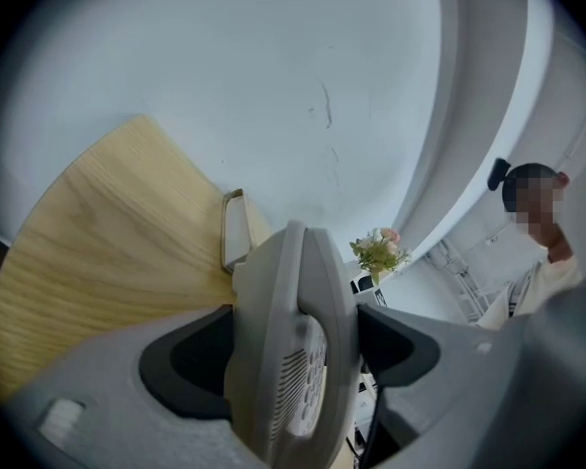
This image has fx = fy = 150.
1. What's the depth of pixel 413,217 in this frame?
77.5 cm.
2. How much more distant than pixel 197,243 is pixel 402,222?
67.7 cm.
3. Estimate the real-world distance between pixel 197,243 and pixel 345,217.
48.5 cm.
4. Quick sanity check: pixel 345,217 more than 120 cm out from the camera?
No.
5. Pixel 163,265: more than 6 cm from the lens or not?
Yes.
